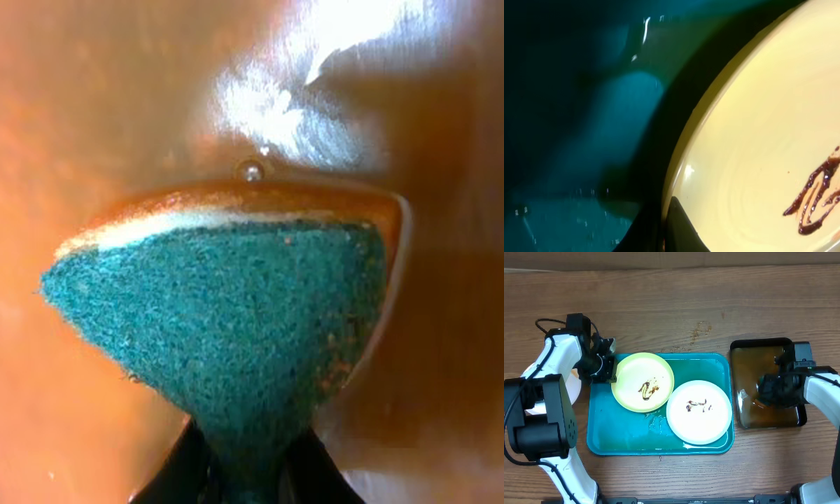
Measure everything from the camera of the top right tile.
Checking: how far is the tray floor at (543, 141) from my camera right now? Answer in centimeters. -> 8
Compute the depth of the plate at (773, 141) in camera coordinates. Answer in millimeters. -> 108
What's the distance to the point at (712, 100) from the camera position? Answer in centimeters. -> 9
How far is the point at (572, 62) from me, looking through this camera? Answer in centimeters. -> 7
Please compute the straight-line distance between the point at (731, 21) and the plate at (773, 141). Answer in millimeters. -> 56
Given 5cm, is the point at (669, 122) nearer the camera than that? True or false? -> false
